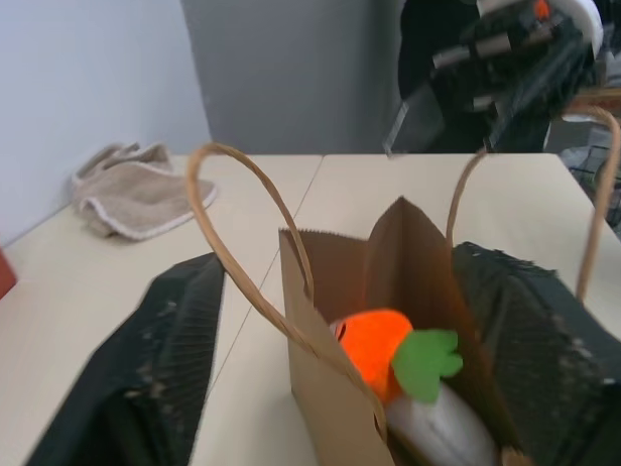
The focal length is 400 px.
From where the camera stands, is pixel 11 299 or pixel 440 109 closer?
pixel 440 109

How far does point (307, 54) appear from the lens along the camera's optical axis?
89.0 cm

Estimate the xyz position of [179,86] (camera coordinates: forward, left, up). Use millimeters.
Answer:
(855, 281, 317)

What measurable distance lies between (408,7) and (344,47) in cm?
16.1

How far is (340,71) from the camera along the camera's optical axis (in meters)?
0.922

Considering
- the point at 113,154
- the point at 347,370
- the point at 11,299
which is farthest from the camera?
the point at 113,154

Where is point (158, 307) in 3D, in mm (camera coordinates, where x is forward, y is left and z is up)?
(72, 27, -13)

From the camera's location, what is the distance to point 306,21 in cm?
85.5

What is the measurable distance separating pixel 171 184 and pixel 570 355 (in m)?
0.616

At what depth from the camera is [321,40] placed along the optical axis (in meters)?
0.880

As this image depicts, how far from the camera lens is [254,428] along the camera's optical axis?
11.35 inches

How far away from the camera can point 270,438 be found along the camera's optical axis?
28.1 cm

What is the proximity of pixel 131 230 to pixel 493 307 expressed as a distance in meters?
0.508

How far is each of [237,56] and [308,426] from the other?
826 mm

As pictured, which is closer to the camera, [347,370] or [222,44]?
[347,370]

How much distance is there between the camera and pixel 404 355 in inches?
7.89

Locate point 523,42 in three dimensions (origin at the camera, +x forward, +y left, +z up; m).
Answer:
(0.194, -0.106, 0.094)

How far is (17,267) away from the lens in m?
0.497

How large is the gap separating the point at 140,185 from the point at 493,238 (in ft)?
1.611

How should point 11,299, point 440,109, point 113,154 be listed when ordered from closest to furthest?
point 440,109
point 11,299
point 113,154

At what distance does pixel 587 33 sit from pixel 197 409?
23.7cm

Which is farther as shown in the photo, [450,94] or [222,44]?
[222,44]

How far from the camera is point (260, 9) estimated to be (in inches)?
32.95
